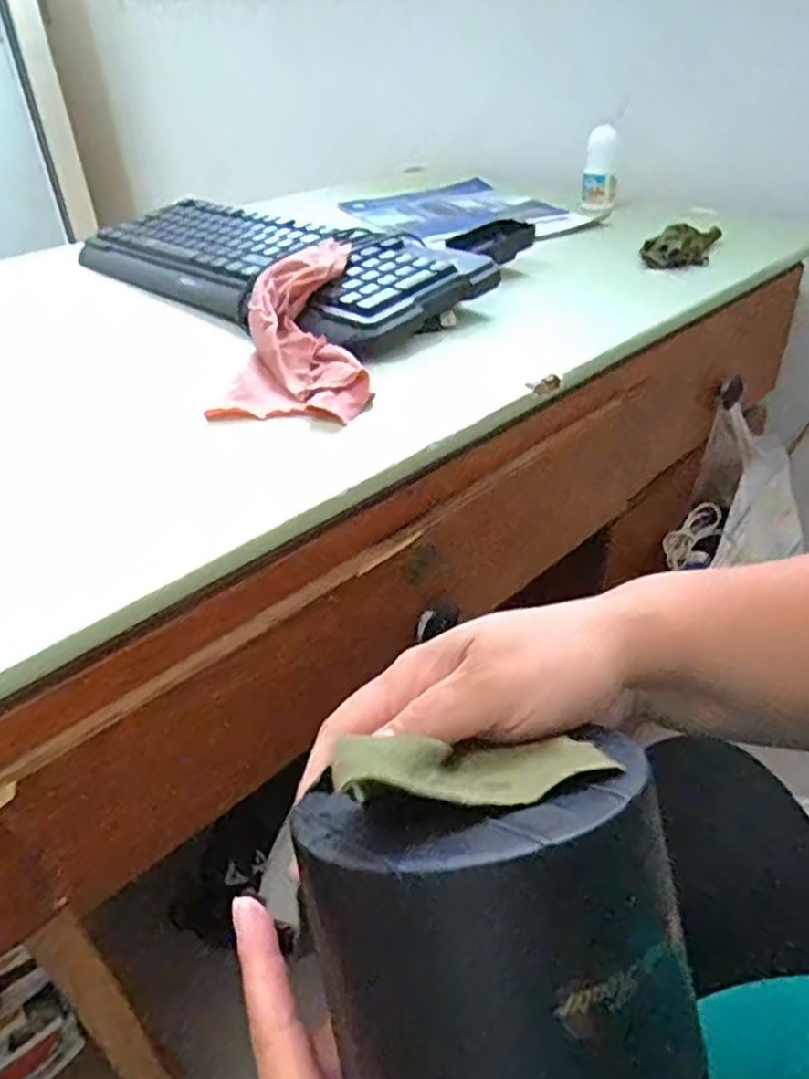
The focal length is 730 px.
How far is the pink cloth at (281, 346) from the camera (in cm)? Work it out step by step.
Opposite edges: (334, 241), (335, 422)
True size: about 12.9 cm
Size in pixels = sqrt((335 - 334)^2 + (422 - 241)^2) = 181 px
Distance from the camera = focal length * true size / size in pixels = 730 * 12.9 / 181 = 52.0 cm
